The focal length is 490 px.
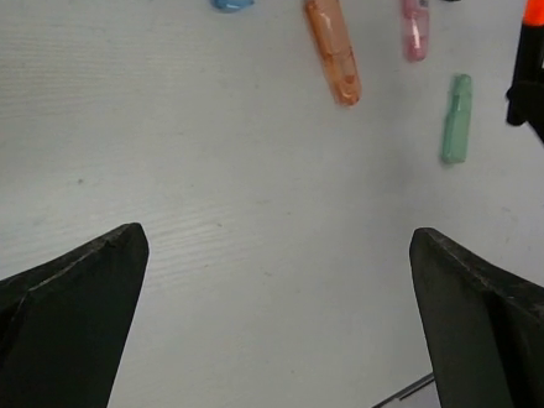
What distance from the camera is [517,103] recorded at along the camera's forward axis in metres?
0.298

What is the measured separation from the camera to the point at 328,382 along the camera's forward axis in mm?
411

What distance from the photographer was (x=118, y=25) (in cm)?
28.1

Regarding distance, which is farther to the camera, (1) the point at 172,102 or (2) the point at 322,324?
(2) the point at 322,324

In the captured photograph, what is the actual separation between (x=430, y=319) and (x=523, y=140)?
483 mm

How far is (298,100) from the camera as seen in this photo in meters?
0.357

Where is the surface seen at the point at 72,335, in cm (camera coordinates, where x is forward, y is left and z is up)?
(10.7, 4.3, -2.8)

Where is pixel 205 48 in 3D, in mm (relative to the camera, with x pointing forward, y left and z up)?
(312, 43, 101)

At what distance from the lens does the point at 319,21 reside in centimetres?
34.6

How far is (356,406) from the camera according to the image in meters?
0.435

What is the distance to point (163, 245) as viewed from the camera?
1.036ft

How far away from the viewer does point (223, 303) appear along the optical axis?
0.345 metres

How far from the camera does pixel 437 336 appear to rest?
122 mm

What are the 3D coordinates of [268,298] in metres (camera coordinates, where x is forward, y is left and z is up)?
(0.367, 0.002, -0.070)

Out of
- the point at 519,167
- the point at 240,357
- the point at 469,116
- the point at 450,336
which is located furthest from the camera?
the point at 519,167

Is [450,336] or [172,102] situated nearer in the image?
[450,336]

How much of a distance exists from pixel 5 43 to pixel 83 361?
207mm

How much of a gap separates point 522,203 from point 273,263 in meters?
0.342

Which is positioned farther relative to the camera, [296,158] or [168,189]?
[296,158]

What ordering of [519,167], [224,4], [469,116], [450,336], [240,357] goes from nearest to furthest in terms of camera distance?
1. [450,336]
2. [224,4]
3. [240,357]
4. [469,116]
5. [519,167]

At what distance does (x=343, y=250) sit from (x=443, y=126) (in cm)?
16.0

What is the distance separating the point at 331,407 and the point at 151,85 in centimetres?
30.0

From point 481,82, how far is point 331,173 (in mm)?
213
